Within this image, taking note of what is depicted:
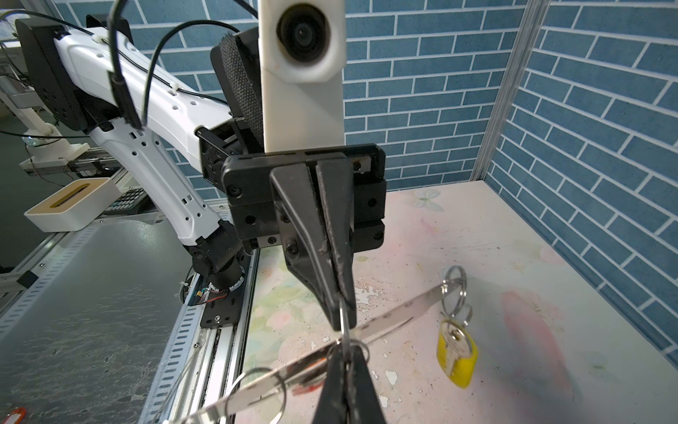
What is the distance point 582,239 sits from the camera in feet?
1.753

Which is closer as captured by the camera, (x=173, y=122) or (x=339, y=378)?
(x=339, y=378)

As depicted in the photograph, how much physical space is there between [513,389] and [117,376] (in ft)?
2.134

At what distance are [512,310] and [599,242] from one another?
9.50 inches

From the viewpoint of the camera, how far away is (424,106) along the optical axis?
0.673 meters

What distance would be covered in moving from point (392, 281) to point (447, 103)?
0.499 meters

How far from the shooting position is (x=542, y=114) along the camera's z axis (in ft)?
1.942

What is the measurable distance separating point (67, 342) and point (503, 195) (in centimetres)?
110.3

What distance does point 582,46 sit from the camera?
1.616ft

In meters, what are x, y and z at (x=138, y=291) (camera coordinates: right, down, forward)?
(-0.452, 0.142, 0.521)

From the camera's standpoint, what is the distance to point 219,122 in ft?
0.789

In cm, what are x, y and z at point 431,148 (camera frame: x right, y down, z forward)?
(27.5, -21.6, 75.9)

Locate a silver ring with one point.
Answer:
(453,290)

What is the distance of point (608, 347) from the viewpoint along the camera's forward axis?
1.358ft

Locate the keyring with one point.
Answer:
(396,317)

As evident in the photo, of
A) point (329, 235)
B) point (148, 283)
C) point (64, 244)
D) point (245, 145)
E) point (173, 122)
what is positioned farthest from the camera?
point (64, 244)

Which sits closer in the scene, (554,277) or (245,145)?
(245,145)

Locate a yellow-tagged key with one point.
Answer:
(456,352)

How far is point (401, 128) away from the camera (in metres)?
0.701

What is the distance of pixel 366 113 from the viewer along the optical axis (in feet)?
2.160
